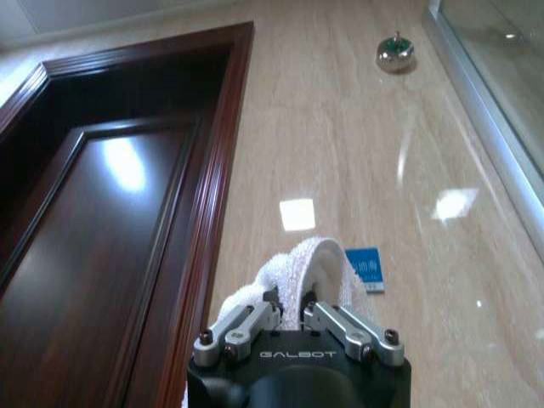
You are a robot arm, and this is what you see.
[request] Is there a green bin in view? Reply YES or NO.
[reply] NO
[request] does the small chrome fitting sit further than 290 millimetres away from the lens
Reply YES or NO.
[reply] YES
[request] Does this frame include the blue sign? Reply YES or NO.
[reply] YES
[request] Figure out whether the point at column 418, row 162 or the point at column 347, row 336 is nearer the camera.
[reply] the point at column 347, row 336
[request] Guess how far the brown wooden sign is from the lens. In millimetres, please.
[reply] not in this picture
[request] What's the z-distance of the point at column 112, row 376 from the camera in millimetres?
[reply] 526 millimetres
